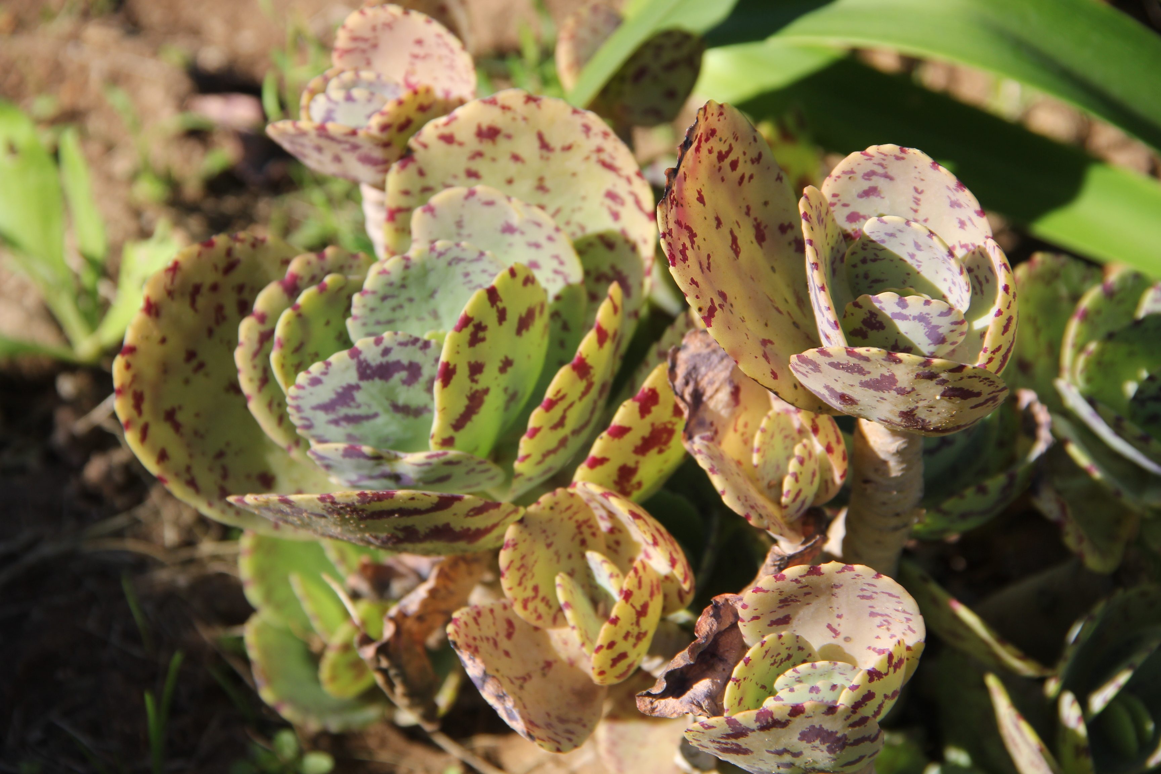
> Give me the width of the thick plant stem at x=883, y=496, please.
About 1.7 cm
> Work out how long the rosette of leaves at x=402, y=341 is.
About 15.1 cm
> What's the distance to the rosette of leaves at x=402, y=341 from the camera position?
About 31.6 cm
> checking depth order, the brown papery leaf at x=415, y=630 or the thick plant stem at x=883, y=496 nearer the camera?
The thick plant stem
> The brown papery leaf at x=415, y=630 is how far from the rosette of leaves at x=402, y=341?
About 9.8 cm
